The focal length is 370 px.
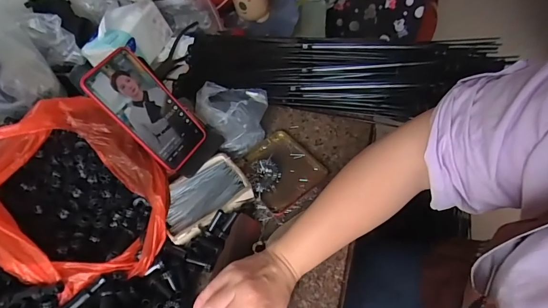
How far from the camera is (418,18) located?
4.327ft

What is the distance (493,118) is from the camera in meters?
0.291

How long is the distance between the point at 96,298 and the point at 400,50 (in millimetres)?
562

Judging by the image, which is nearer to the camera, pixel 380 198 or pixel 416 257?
pixel 380 198

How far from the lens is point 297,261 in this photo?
426 millimetres

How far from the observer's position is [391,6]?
1294 millimetres

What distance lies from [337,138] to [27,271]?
0.443m

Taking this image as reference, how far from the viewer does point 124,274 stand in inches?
17.80

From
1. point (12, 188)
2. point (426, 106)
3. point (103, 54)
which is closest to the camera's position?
point (12, 188)

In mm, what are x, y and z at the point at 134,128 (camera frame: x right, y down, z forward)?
(-180, -32, 477)

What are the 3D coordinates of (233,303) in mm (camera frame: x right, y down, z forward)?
(-41, 154, 379)

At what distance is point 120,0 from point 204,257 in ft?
1.904

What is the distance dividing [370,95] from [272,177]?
0.200m

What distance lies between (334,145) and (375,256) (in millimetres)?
222

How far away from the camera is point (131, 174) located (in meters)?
0.480

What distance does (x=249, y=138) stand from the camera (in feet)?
1.888

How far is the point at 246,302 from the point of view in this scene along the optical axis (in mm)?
379

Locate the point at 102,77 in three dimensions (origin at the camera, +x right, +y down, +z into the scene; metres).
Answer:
(-0.211, -0.094, 0.453)

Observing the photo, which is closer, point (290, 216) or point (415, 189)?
point (415, 189)

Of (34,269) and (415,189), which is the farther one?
(34,269)

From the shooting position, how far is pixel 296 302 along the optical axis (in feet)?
1.437

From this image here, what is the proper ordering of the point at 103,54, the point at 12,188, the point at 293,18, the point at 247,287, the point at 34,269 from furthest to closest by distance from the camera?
the point at 293,18
the point at 103,54
the point at 12,188
the point at 34,269
the point at 247,287

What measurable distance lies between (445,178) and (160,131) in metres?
0.352
